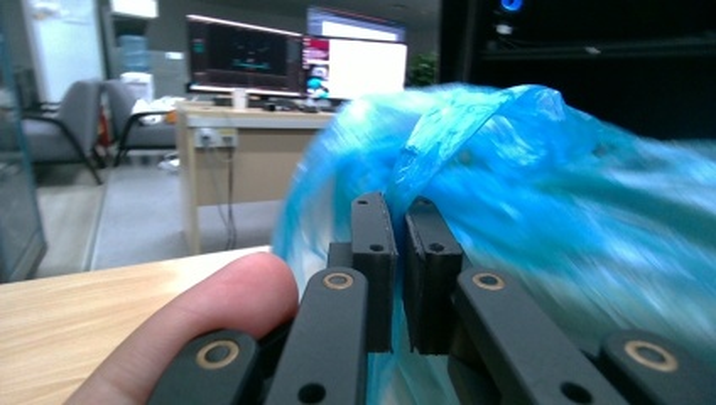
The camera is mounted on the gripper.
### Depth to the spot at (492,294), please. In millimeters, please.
68

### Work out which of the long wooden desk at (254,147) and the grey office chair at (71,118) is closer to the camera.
long wooden desk

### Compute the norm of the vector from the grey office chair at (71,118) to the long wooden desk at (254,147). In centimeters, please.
204

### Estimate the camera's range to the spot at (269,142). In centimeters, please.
166

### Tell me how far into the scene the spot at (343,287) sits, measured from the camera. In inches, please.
3

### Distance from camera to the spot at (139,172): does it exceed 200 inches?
No

